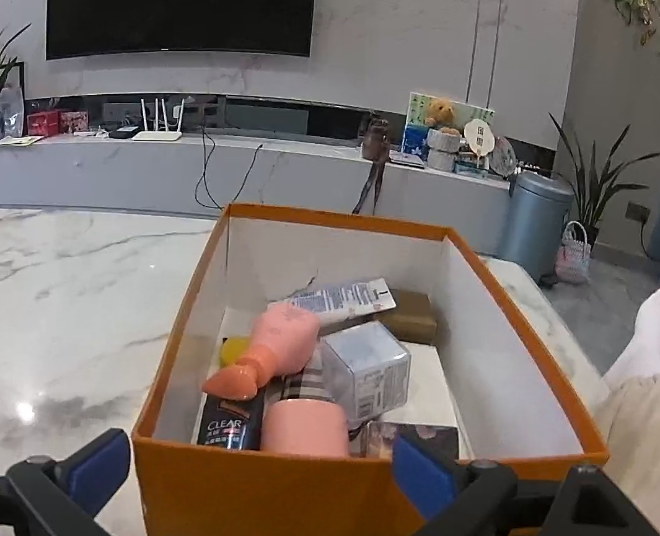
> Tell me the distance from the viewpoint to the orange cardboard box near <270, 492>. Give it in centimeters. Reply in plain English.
The orange cardboard box near <270, 492> is at a depth of 16 cm.
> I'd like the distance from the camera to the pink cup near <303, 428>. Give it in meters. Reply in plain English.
Relative to the camera, the pink cup near <303, 428> sits at a depth of 0.25 m.
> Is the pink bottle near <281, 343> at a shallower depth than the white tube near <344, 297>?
Yes
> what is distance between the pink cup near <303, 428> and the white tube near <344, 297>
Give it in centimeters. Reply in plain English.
The 3D distance between the pink cup near <303, 428> and the white tube near <344, 297> comes to 18 cm.
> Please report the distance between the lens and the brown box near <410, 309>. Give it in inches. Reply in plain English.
The brown box near <410, 309> is at a depth of 16 in.
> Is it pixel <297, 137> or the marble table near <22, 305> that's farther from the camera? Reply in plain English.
Between the marble table near <22, 305> and pixel <297, 137>, the one that lies farther from the camera is pixel <297, 137>.
